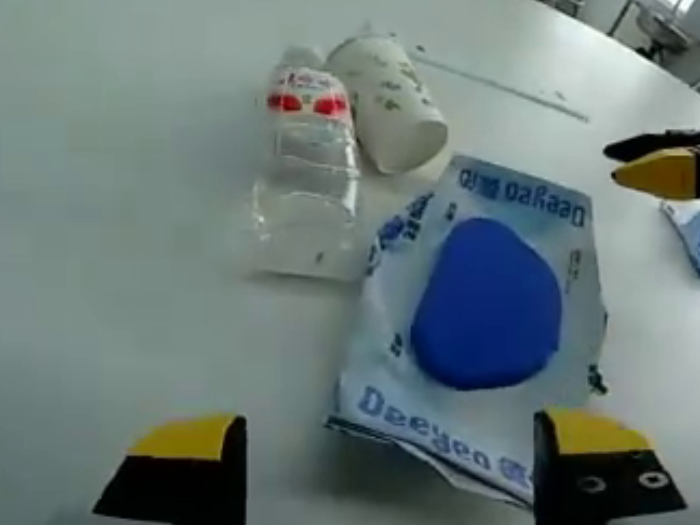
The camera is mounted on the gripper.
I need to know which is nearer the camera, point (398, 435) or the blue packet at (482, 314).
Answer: point (398, 435)
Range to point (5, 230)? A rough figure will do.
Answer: about 19 cm
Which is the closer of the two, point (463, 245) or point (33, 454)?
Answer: point (33, 454)
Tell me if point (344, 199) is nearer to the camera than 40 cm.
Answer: yep
